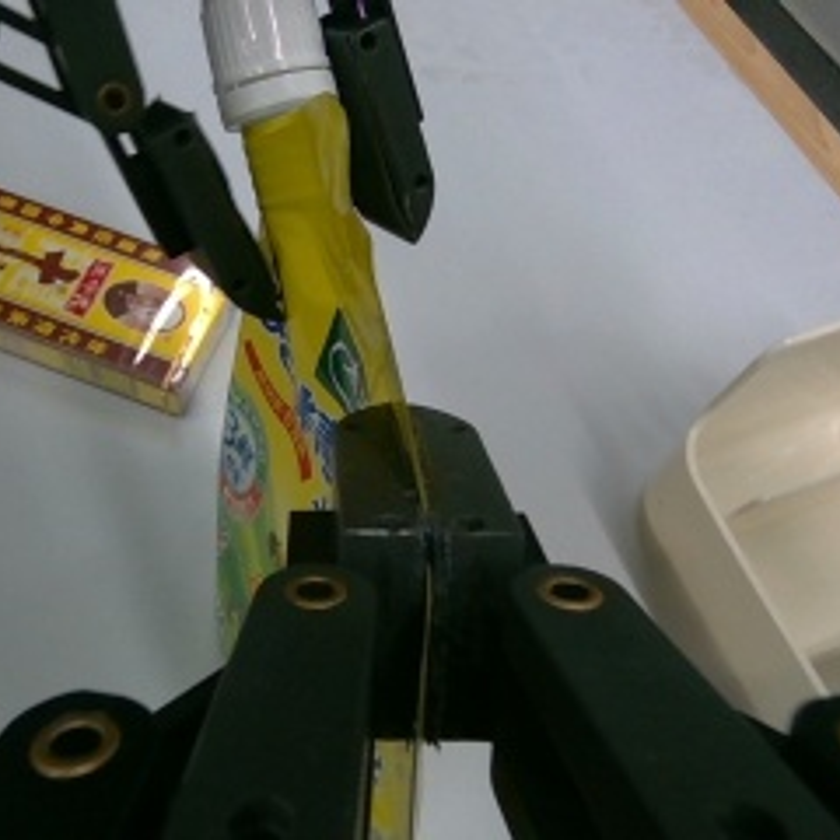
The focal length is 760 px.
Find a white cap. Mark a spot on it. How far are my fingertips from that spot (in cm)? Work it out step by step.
Where the fingertips would meet: at (393, 477), depth ~ 11.2 cm
White cap: at (267, 47), depth ~ 10.1 cm
Ahead = object depth - fingertip depth = 10.1 - 11.2 = -1.1 cm
Right of the fingertips ~ -1.8 cm
Down from the fingertips ~ -5.8 cm
Straight-line distance = sqrt(ahead**2 + right**2 + down**2) = sqrt((-1.1)**2 + (-1.8)**2 + (-5.8)**2) = 6.2 cm
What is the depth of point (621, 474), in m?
0.31
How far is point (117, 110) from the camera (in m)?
0.12
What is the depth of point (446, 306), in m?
0.34
